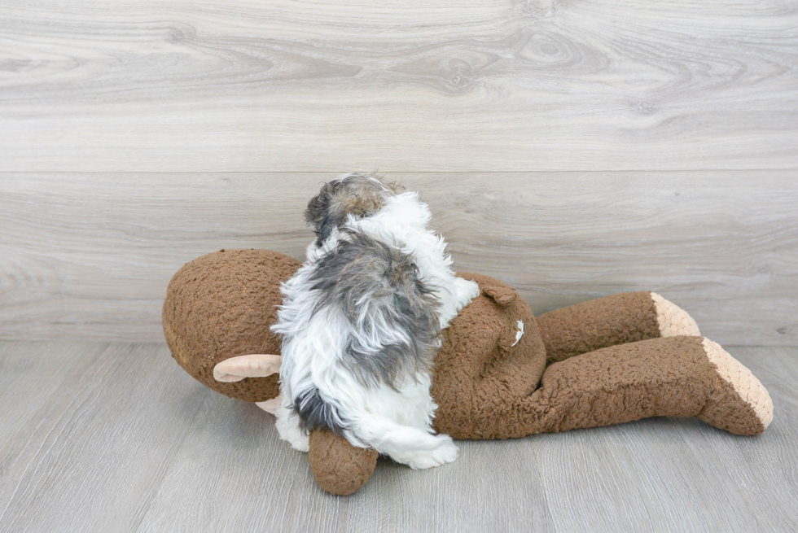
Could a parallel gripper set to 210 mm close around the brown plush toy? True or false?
True.
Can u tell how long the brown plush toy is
600 mm.
